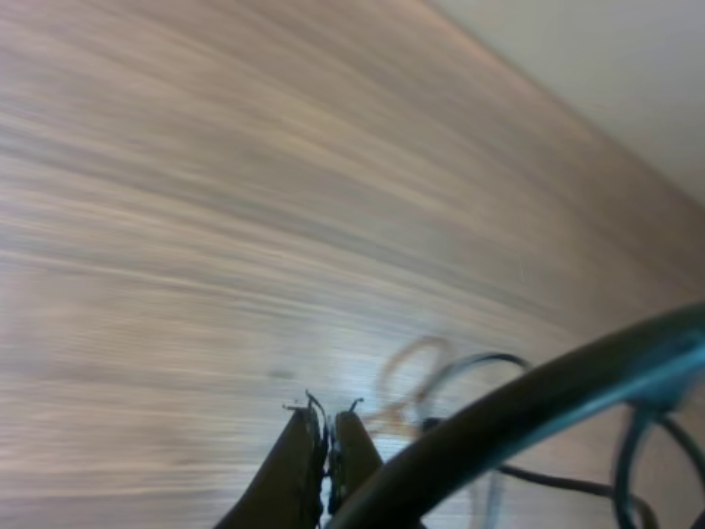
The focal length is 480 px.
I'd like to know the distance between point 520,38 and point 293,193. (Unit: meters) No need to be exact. 0.28 meters
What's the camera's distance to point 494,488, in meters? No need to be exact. 0.39 meters
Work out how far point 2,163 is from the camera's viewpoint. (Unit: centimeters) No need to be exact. 21 centimeters
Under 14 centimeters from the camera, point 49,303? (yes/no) No
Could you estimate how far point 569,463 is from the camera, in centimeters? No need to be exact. 46 centimeters
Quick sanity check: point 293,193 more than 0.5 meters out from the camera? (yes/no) No
